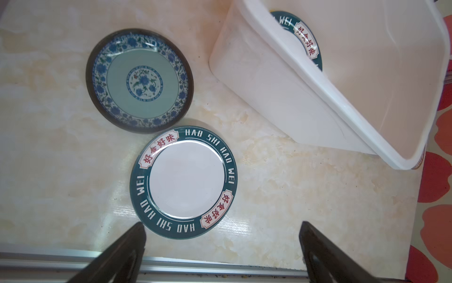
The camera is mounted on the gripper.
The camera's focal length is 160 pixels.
Q1. With 0.12 meters more along my pointing direction, would I still be short of the blue floral plate at x=139, y=83? Reply YES or NO.
A1. YES.

Q2. Along the gripper frame's vertical axis, how far is the blue floral plate at x=139, y=83 from where the gripper points?
A2. Up by 0.047 meters.

Q3. lateral delta fingertips to the blue floral plate at x=139, y=83
A3. Left by 0.132 meters.

